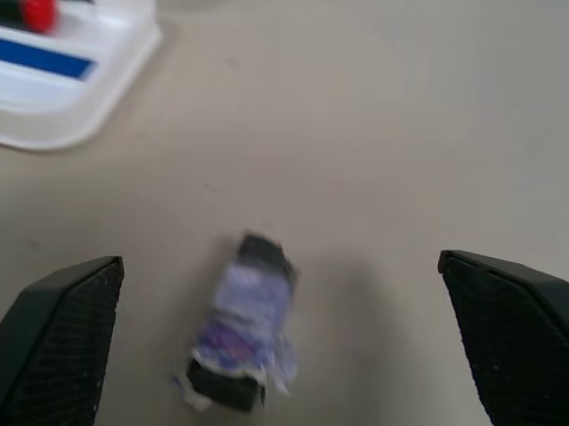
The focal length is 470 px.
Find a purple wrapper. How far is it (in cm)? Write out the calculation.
Location: (242, 338)
Edges: (222, 406), (286, 257)
Span in pixels = sqrt((286 - 222)^2 + (406 - 257)^2) = 162 px
True span ≈ 4.1 cm
Depth = focal length * true span / span in pixels = 470 * 4.1 / 162 = 11.9 cm
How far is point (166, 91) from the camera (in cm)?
18.6
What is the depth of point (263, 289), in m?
0.12
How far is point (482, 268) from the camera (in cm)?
8.6
